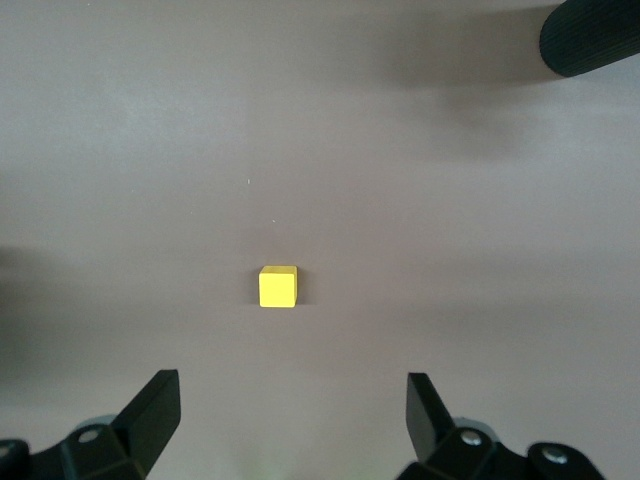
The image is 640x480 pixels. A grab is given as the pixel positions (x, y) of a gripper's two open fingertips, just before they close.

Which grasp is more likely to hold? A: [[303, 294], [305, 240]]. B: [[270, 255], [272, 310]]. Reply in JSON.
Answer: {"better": "B", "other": "slips"}

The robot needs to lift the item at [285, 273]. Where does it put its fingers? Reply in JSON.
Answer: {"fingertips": [[256, 283], [303, 284]]}

